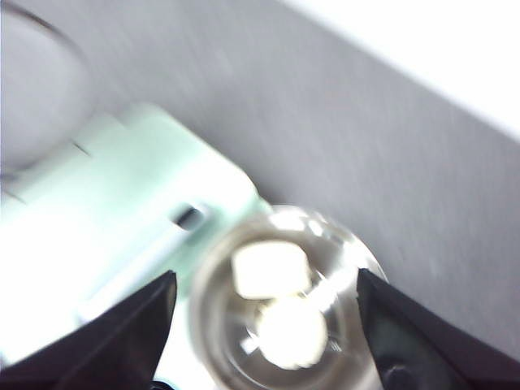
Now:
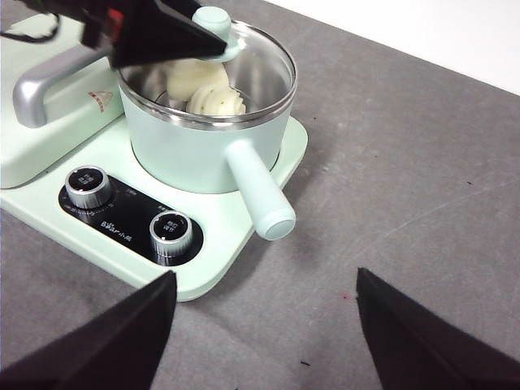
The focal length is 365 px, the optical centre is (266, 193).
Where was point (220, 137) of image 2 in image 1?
out of view
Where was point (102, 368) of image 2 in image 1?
on the gripper
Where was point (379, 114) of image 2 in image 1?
[478, 246]
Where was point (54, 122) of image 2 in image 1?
hidden
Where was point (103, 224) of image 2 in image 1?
out of view
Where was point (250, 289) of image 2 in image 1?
out of view
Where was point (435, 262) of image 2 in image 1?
out of view
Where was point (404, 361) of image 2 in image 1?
on the gripper
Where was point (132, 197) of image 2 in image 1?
out of view
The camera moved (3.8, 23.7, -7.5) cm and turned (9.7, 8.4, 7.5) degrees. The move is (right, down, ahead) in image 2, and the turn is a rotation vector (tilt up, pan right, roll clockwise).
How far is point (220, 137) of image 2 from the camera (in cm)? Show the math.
In image 1: out of view, so can't triangulate
Estimated depth ~ 28.9 cm
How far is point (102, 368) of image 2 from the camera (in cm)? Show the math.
In image 1: it moves with the camera, so can't triangulate
Estimated depth ~ 7.7 cm
